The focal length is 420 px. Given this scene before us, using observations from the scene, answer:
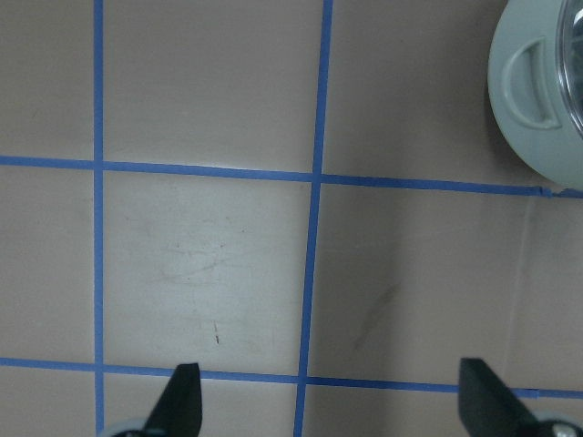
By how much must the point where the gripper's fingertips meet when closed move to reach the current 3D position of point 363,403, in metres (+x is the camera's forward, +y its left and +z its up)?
(0.342, -0.069, -0.164)

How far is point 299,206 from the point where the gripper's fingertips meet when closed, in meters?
0.316

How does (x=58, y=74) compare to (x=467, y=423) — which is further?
(x=58, y=74)

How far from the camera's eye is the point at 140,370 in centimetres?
49.9

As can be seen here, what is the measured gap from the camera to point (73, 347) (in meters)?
0.496

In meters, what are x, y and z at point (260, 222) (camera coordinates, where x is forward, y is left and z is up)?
(0.472, 0.039, -0.005)

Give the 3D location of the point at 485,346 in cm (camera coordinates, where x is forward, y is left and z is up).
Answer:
(49.0, -22.1, -15.0)

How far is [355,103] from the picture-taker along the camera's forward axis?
0.452 metres

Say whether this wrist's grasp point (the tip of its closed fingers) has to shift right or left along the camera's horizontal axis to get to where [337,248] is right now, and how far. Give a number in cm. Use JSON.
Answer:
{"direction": "right", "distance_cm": 3.6}

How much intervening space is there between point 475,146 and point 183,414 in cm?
42.6

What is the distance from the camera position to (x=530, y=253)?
47.3 cm

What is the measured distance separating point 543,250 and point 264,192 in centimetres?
32.0

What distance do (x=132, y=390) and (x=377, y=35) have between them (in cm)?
49.1

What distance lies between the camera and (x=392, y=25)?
0.439m

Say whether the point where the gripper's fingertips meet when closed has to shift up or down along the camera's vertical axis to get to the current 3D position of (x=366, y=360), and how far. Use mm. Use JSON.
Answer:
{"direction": "down", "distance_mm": 109}

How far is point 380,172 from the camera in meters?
0.462

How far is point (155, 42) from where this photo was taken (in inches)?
17.46

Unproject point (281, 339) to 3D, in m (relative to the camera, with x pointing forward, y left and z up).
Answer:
(0.492, 0.016, -0.142)

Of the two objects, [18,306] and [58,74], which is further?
[18,306]

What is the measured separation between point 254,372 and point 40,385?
258mm

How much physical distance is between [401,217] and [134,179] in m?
0.299

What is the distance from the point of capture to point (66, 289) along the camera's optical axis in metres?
0.485

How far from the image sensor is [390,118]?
454 millimetres

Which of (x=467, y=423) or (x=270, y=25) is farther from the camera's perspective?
(x=270, y=25)

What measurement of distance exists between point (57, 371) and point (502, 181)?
1.832 ft

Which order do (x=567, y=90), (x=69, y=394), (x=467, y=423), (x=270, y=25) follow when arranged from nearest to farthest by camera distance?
1. (x=467, y=423)
2. (x=567, y=90)
3. (x=270, y=25)
4. (x=69, y=394)

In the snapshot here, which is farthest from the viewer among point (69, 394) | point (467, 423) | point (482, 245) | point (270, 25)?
point (69, 394)
